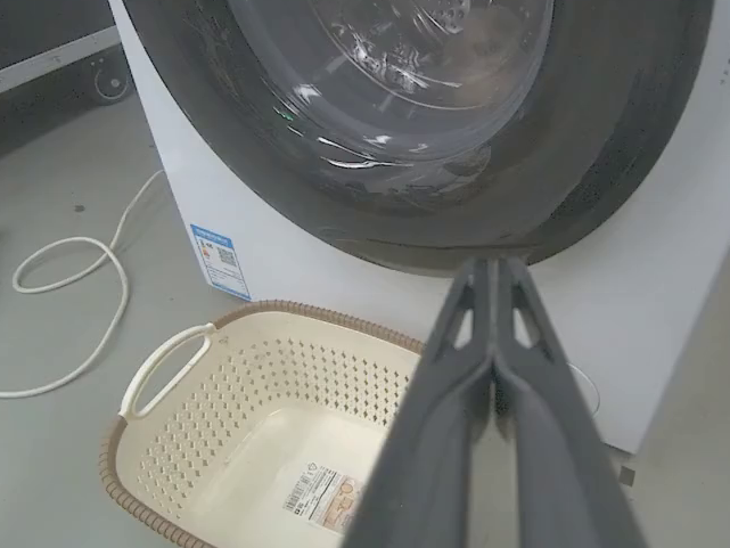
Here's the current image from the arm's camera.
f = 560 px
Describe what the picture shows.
A gripper reaches toward the round door of a white front-loading washing machine, with an empty cream laundry basket on the floor in front of it.

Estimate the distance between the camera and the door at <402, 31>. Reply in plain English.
It's about 18.2 inches away.

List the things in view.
Washing machine, plastic basket, white cord, stickers, caster wheel, gripper

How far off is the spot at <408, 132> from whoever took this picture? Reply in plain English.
20.1 inches from the camera.

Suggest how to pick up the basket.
Grasp it by the white loop handle on its side and lift it steadily.

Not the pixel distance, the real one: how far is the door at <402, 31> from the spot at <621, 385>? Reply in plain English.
Around 15.3 inches, point to point.

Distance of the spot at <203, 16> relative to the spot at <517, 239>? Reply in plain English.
It's about 13.3 inches.

